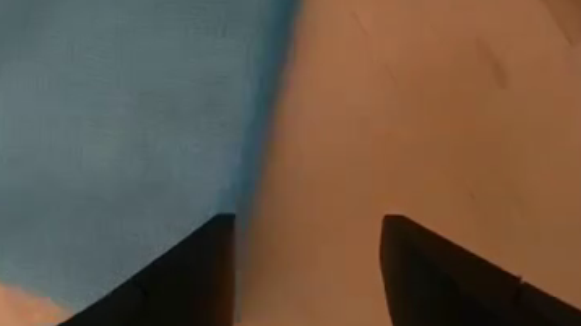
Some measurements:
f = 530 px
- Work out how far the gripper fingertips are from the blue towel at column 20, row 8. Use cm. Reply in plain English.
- About 11.6cm.
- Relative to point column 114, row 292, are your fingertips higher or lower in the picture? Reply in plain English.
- The fingertips are higher in the picture.
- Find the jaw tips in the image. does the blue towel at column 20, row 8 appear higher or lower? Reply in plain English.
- In the image, the blue towel at column 20, row 8 appears higher than the jaw tips.
